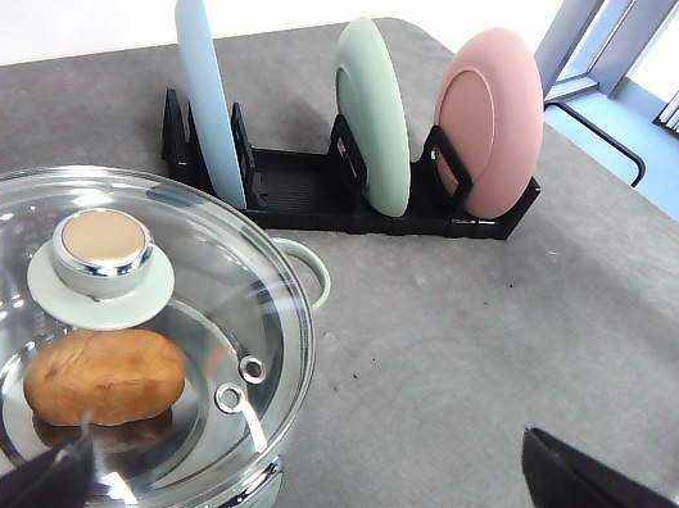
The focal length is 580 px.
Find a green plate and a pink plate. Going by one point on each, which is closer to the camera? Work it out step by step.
Green plate: pixel (371, 114), depth ~ 54.1 cm
Pink plate: pixel (489, 121), depth ~ 59.7 cm
Depths: 54.1 < 59.7
Closer to the camera: green plate
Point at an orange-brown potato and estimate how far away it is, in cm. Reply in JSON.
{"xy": [104, 375], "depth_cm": 35.0}
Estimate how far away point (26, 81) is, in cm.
67.0
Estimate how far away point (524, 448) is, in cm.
11.5
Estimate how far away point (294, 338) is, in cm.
36.6
